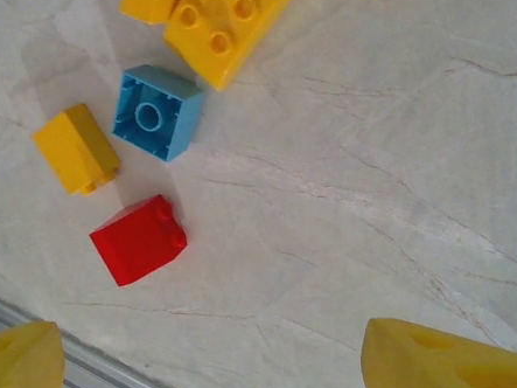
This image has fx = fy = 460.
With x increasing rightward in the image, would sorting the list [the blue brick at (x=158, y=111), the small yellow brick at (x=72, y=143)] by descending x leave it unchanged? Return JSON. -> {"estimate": "yes"}
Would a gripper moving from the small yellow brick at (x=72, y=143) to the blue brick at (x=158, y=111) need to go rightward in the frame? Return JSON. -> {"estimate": "yes"}
